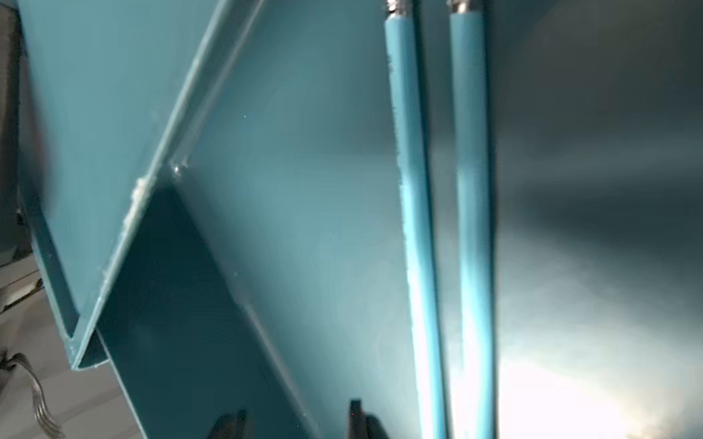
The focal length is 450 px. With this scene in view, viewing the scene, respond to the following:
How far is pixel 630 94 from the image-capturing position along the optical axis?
0.094 meters

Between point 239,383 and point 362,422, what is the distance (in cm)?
10.0

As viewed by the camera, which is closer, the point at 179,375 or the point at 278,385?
the point at 179,375

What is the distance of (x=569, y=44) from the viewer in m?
0.096

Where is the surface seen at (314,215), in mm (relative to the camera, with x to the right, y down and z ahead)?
(-14, -2, 158)

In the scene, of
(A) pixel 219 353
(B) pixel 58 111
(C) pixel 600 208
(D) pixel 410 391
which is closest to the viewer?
(C) pixel 600 208

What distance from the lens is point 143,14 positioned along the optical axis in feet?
0.247

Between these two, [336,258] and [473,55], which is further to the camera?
[336,258]

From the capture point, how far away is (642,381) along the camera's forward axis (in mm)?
109

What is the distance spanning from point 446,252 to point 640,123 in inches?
2.11

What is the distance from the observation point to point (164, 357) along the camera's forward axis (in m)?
0.164

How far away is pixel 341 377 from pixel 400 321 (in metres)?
0.040

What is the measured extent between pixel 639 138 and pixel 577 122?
1.1 cm

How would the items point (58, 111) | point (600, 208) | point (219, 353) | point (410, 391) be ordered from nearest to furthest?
point (600, 208) → point (58, 111) → point (410, 391) → point (219, 353)

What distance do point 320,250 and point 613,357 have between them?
0.288ft

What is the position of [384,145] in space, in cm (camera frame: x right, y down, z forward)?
(0.9, -2.1, 13.2)

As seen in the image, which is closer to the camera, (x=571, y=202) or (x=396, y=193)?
(x=571, y=202)

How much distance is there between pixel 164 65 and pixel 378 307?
102 mm

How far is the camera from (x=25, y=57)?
14.0 centimetres

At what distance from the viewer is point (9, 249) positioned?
0.145 m

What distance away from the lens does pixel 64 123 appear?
122 millimetres

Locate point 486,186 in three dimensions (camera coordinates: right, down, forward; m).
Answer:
(0.033, -0.008, 0.117)

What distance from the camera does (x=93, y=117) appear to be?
103 millimetres
